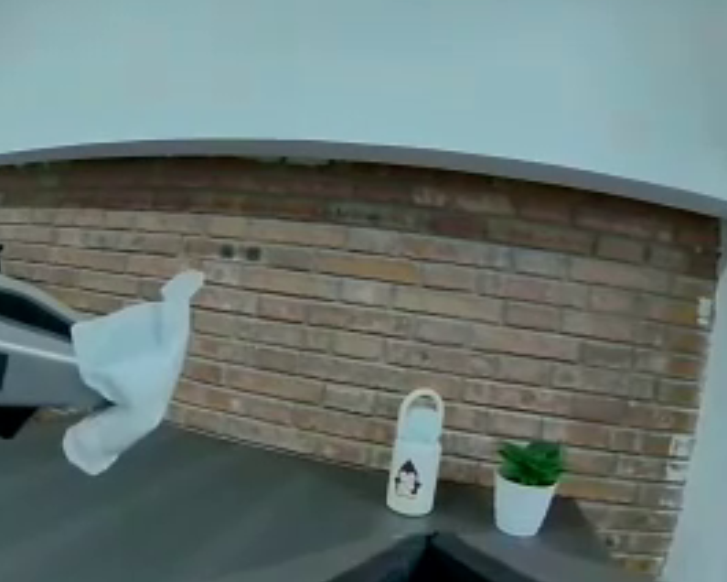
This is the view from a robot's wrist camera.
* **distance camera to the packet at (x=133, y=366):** 18.0 cm
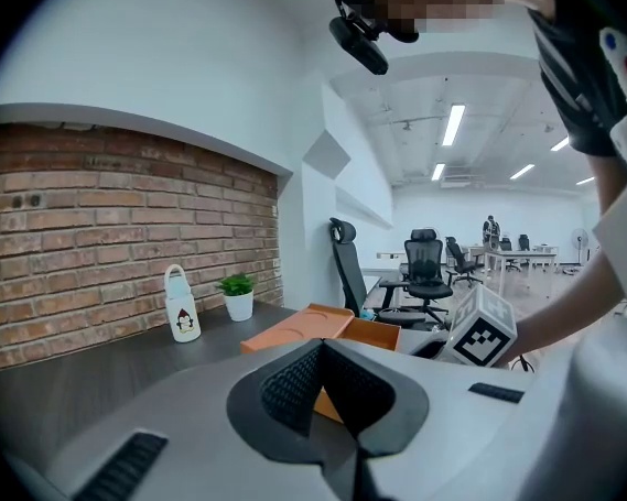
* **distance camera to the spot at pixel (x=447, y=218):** 408.1 cm
